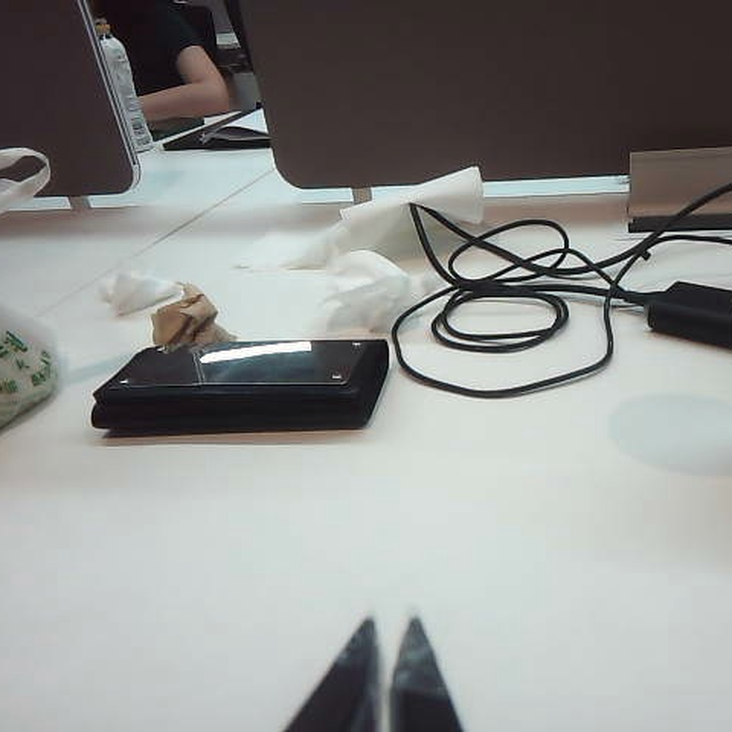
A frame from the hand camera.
i need the depth for the black wallet-like case
(Unit: inches) Roughly is fine.
Answer:
17
In the real world, how long is the black wallet-like case? (Unit: inches) Roughly is fine.
Answer:
7
